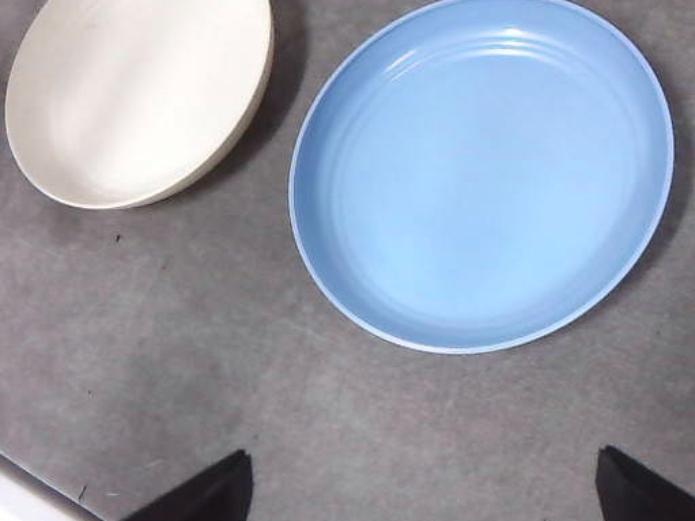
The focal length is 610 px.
Operator: Answer down or up: on screen, which way is the blue plate near column 482, row 173 from the white plate near column 133, row 91?
Robot: Down
Operator: The blue plate near column 482, row 173 right or left of gripper?
Robot: Right
Operator: Which side of the white plate near column 133, row 91 is the blue plate near column 482, row 173 on in the image, left or right?
Robot: Right
